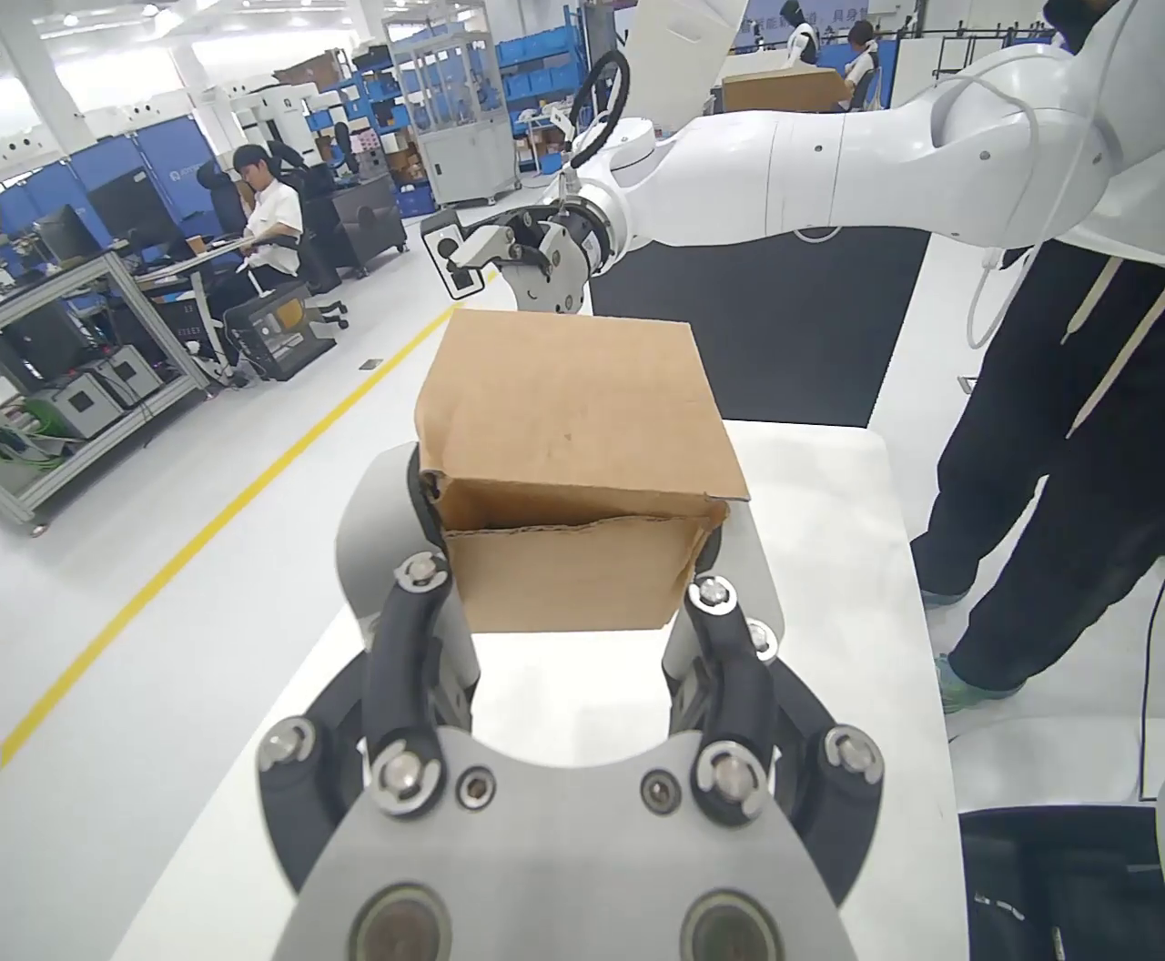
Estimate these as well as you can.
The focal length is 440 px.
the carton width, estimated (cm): 7.6
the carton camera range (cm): 11.2
